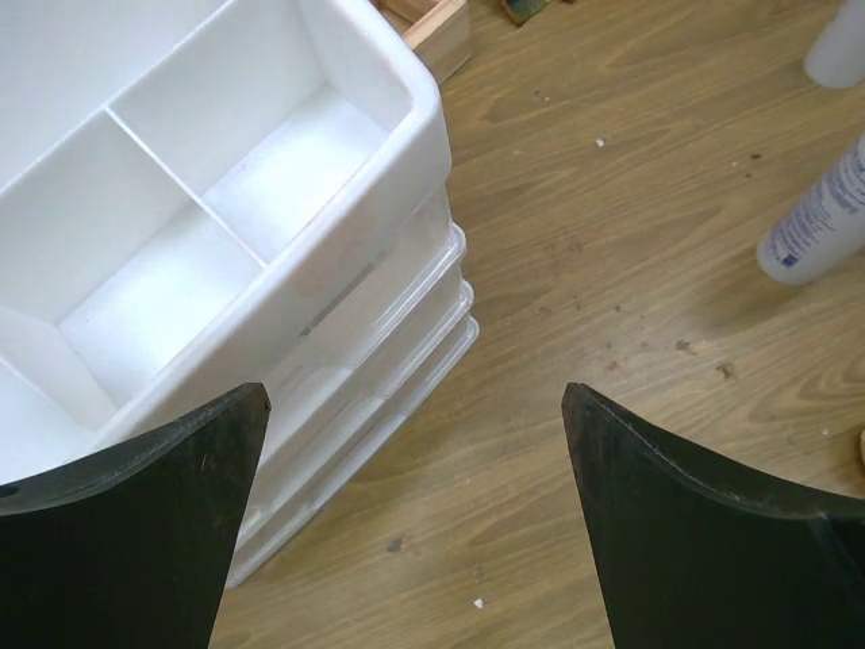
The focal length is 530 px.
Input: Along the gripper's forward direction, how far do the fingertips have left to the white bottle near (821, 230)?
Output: 15.0 cm.
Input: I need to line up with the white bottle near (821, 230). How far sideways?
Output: Right: 22.2 cm.
